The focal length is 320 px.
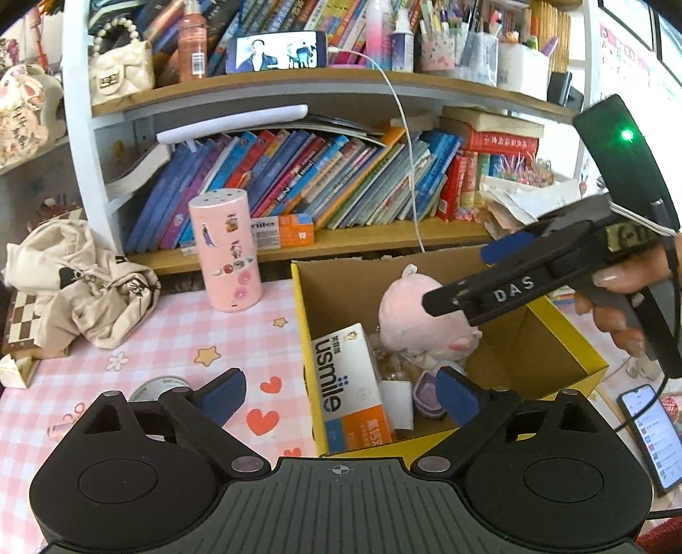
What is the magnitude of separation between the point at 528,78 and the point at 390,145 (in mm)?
297

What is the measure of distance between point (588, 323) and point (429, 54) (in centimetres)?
52.3

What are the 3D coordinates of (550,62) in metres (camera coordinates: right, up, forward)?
(0.408, 0.453, 0.395)

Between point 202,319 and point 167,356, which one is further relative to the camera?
point 202,319

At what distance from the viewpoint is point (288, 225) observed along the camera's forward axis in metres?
0.510

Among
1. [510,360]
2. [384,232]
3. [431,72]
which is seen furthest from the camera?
[384,232]

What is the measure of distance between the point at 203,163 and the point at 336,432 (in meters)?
0.464

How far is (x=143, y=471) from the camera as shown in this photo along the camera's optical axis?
0.050 m

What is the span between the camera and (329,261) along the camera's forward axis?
331 mm

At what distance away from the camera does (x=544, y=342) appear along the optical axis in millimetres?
272

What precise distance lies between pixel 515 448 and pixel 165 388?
0.329 metres

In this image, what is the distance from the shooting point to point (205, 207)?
359 millimetres

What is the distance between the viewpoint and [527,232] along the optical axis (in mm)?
231

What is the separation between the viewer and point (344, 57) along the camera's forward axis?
40.4 centimetres

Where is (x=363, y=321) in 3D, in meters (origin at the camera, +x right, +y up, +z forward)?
(0.025, -0.032, 0.379)

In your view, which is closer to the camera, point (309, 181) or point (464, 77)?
point (464, 77)

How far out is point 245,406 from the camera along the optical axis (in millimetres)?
314

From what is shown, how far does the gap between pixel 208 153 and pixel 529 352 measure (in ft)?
1.784

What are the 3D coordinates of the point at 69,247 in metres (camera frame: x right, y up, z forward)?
(-0.438, 0.075, 0.368)

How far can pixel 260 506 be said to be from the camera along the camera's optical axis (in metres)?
0.047

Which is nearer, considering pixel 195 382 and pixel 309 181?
pixel 195 382

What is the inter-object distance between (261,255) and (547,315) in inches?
16.59

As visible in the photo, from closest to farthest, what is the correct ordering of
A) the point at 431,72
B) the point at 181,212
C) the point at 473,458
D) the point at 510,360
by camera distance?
the point at 473,458
the point at 510,360
the point at 431,72
the point at 181,212
